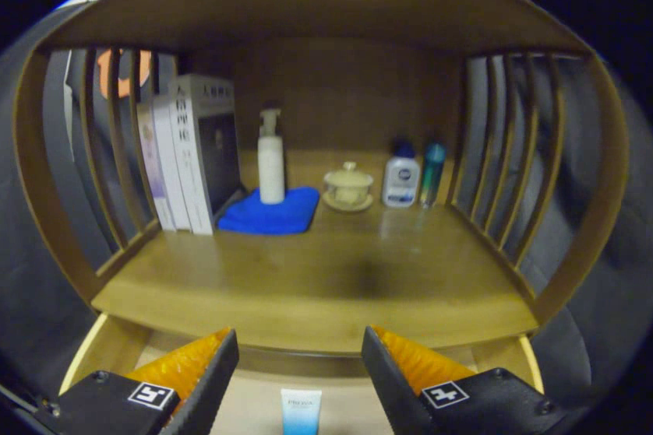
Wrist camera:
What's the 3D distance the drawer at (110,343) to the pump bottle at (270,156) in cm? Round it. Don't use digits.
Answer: Forty-one centimetres.
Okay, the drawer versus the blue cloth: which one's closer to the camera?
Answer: The drawer.
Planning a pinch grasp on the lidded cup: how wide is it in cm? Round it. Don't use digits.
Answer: Eight centimetres.
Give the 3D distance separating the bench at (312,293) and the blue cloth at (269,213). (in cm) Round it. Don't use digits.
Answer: Eighteen centimetres.
